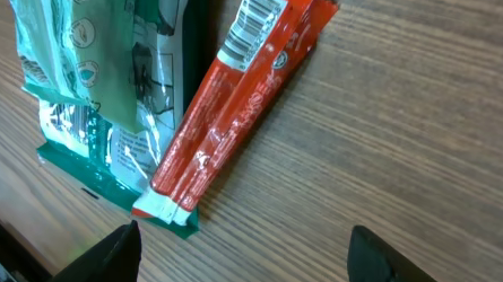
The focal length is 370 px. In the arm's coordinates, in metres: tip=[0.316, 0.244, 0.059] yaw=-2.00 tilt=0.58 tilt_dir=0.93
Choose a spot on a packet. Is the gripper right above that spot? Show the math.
Packet: pixel (284, 14)
Where the gripper would land: (336, 149)
Offset right in the image ≈ -0.018 m
Offset up in the image ≈ 0.054 m
Image right, in the arm's axes = (cos(yaw), sin(yaw)) = (cos(-2.00), sin(-2.00)) = (-0.416, -0.909)
Image up, in the arm's axes = (-sin(yaw), cos(yaw)) = (0.909, -0.416)
Move = offset right * image right + offset up * image up = -0.018 * (-0.416, -0.909) + 0.054 * (0.909, -0.416) = (0.057, -0.006) m
Goal = tip + move = (0.316, 0.244) + (0.057, -0.006) = (0.373, 0.238) m
Distance to move = sqrt(0.057^2 + (-0.006)^2) = 0.057 m
Lined up (within 0.02 m)? 0.057 >= 0.02, so no
